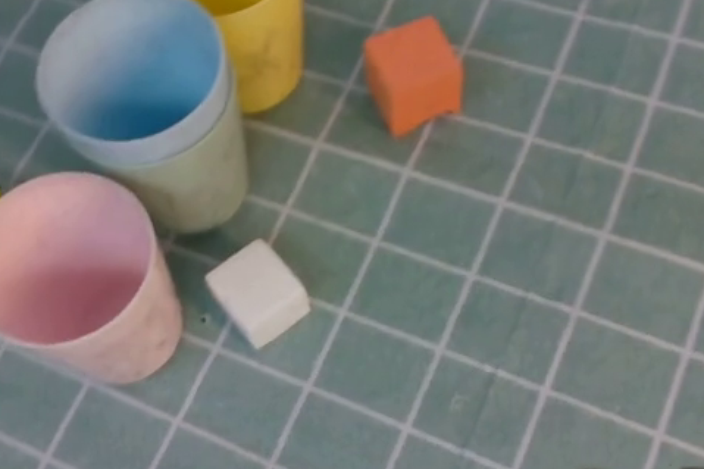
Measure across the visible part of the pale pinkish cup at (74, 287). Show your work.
Real size ≈ 7.5 cm
Edge pixels: (47, 355), (117, 185)
Apparent size = √((117 - 47)² + (355 - 185)²) = 184 px
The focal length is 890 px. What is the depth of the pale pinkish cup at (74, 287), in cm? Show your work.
Depth = focal length · real size / apparent size = 890 · 7.5 / 184 = 36.3 cm
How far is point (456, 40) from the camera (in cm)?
46.4
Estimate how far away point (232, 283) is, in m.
0.39
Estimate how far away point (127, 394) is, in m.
0.41
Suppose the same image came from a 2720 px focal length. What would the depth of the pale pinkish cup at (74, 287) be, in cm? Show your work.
Depth = focal length · real size / apparent size = 2720 · 7.5 / 184 = 110.9 cm
